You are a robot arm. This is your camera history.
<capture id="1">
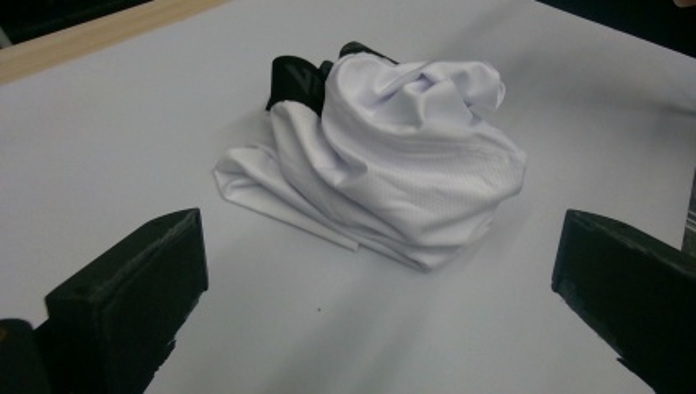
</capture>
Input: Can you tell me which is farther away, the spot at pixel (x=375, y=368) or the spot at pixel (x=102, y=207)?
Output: the spot at pixel (x=102, y=207)
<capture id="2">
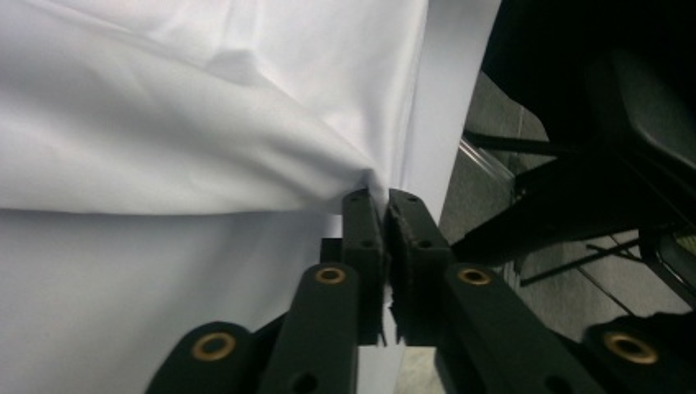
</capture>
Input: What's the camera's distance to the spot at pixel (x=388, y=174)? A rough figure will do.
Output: about 13 centimetres
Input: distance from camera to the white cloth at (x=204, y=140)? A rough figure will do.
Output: about 10 centimetres
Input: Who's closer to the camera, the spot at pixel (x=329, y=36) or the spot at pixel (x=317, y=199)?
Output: the spot at pixel (x=317, y=199)
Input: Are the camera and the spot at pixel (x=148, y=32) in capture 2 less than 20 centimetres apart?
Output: yes
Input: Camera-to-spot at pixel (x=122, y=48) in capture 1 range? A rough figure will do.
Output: about 35 centimetres
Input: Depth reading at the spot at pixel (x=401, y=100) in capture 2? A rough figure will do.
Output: about 16 centimetres
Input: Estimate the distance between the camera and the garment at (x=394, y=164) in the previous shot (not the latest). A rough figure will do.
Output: about 22 centimetres
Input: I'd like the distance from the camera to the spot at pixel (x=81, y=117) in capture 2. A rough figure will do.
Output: about 9 centimetres
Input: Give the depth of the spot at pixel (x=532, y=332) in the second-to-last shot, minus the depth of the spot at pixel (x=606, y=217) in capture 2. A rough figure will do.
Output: -9 centimetres
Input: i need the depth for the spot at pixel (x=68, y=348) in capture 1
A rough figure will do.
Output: about 5 centimetres
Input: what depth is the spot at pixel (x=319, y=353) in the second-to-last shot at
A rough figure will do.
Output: about 20 centimetres
